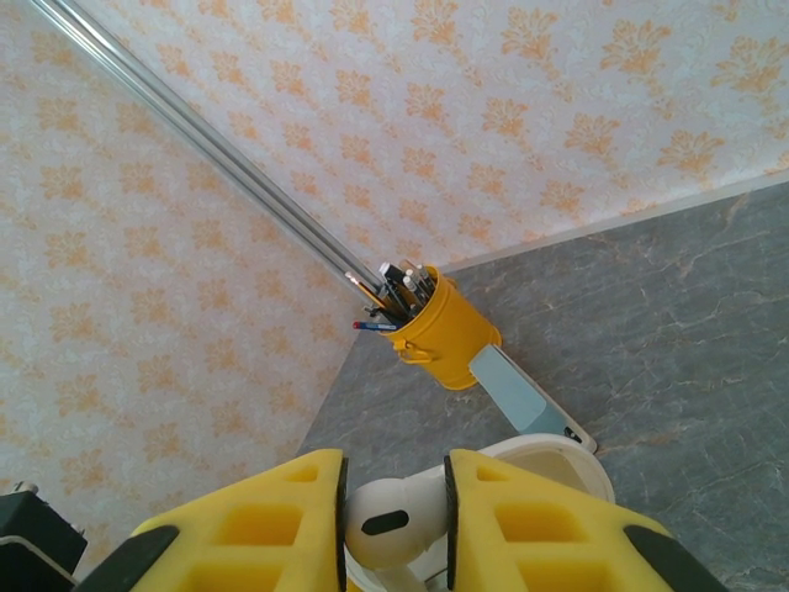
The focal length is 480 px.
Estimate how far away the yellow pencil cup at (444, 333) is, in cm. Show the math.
True size ~ 8.5 cm
Edges: (423, 366), (467, 301)
Apparent size = sqrt((467 - 423)**2 + (366 - 301)**2) = 78 px
Depth = focal length * true size / apparent size = 480 * 8.5 / 78 = 52.3 cm
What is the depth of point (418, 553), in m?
0.084
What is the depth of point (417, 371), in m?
0.627
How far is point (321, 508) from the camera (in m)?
0.068
